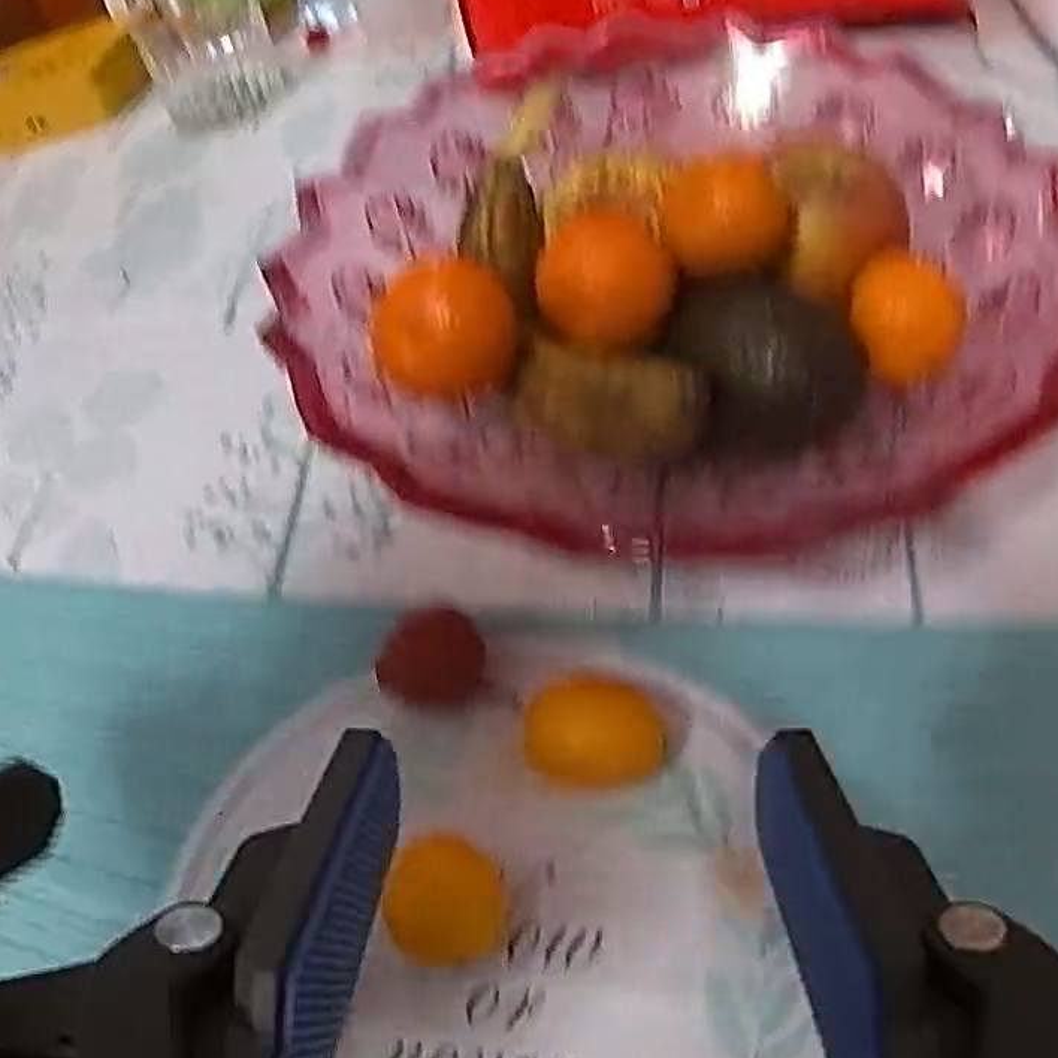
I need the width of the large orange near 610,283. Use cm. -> 4.1 centimeters.
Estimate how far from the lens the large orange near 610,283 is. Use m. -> 0.264 meters.
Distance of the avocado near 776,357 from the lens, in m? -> 0.249 meters.
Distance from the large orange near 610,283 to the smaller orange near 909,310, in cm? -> 9.0 centimeters.
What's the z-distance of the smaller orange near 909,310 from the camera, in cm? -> 25.6 centimeters.
